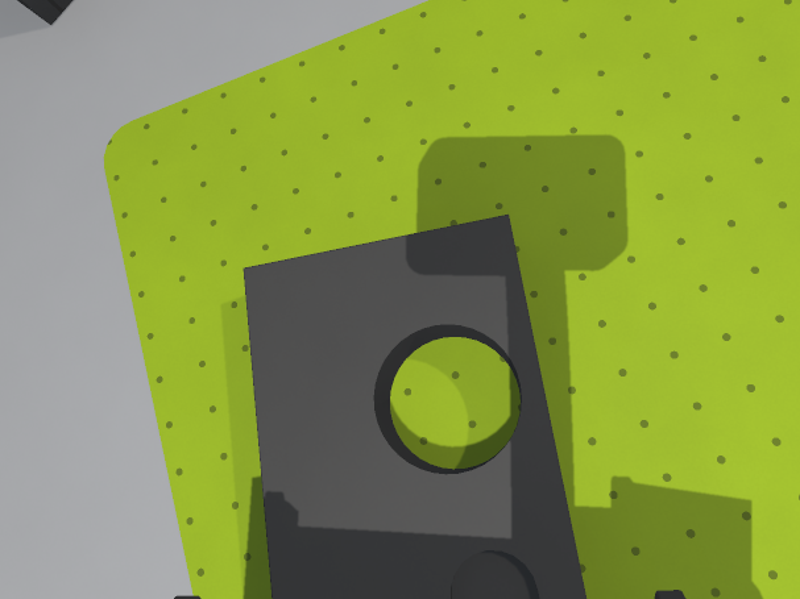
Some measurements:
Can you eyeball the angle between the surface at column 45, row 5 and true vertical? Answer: ~0°.
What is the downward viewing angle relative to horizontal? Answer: ~73°.
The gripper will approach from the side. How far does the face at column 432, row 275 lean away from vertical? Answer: ~90°.
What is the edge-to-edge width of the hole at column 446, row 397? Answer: ~42 mm.
